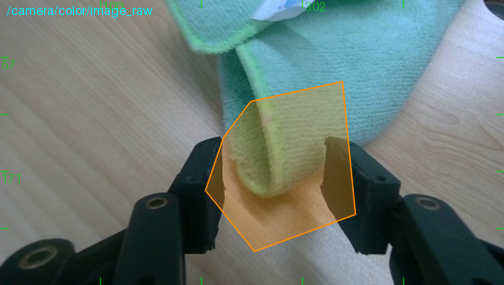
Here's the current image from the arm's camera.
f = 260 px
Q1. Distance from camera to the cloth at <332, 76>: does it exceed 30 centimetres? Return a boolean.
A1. False

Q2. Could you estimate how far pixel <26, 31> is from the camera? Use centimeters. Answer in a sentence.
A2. I'd say 18.5 centimetres.

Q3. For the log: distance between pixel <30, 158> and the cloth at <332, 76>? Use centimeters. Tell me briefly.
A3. Estimated: 16.7 centimetres.

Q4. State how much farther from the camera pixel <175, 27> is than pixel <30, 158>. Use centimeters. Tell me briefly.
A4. Close to 4.3 centimetres.

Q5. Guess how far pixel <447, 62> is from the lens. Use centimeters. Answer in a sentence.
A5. Its depth is about 17.2 centimetres.

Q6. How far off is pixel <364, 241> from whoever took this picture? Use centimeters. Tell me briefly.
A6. About 7.4 centimetres.

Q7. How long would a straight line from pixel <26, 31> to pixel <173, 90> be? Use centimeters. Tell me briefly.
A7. approx 12.4 centimetres

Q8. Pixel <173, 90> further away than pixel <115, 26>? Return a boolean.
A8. False

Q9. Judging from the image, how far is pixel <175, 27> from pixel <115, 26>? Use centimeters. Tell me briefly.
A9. Close to 4.4 centimetres.

